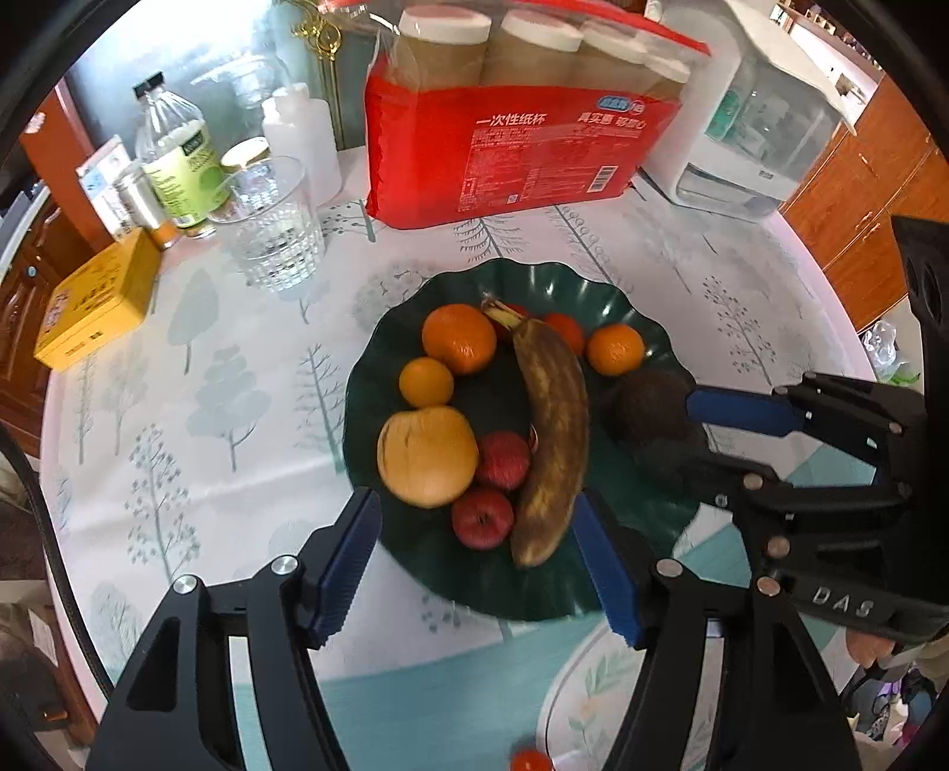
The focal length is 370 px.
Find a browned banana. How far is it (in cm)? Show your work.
Position in the image: (555, 433)
Edges: (530, 318), (558, 545)
Span in the image = sqrt((558 - 530)**2 + (545 - 318)**2) = 229 px
True span ~ 13.3 cm
Distance = focal length * true span / span in the image = 370 * 13.3 / 229 = 21.5 cm
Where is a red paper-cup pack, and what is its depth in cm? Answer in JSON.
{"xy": [522, 155], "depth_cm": 23.8}
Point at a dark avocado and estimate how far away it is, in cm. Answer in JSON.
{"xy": [647, 404], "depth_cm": 19.4}
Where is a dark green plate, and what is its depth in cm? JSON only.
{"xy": [416, 537], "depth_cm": 19.2}
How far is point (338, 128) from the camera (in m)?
0.34
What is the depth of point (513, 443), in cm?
20.0
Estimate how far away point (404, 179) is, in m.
0.23
